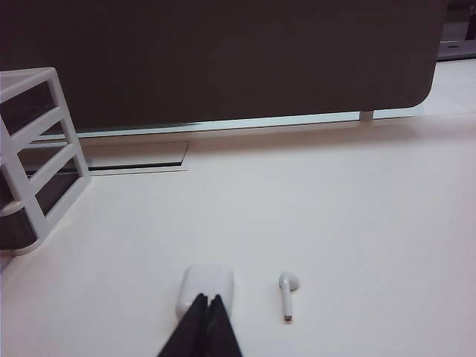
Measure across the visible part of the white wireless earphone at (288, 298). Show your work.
Physical size ≈ 4.2 cm
Endpoints: (288, 272), (288, 321)
Size in the image = 321 - 272 = 49 px
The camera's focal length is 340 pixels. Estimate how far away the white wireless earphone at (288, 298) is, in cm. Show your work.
Depth = focal length × physical size / size in the image = 340 × 4.2 / 49 = 29.1 cm
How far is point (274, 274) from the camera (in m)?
0.31
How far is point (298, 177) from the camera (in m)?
0.46
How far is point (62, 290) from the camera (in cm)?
30.9
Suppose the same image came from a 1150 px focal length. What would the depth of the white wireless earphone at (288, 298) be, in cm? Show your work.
Depth = focal length × physical size / size in the image = 1150 × 4.2 / 49 = 98.6 cm
